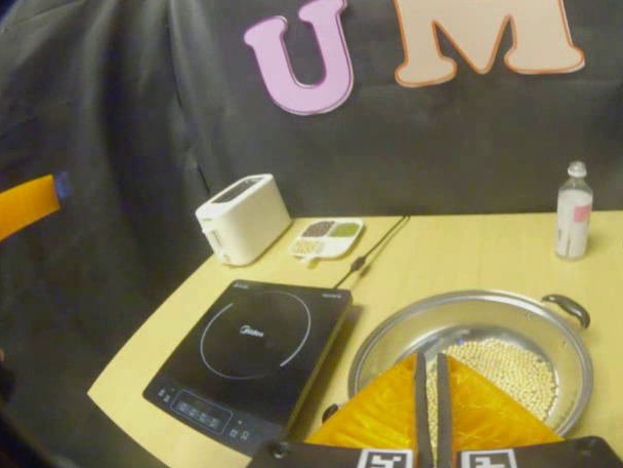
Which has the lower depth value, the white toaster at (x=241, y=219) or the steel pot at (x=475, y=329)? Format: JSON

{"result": "steel pot"}

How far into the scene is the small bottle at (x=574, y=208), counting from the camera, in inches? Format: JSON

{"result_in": 15.6}

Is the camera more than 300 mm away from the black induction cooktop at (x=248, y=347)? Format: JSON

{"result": true}

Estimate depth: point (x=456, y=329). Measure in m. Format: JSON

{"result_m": 0.400}

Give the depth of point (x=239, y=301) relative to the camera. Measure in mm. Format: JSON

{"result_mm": 585}

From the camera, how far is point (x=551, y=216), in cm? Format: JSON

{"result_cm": 57.2}

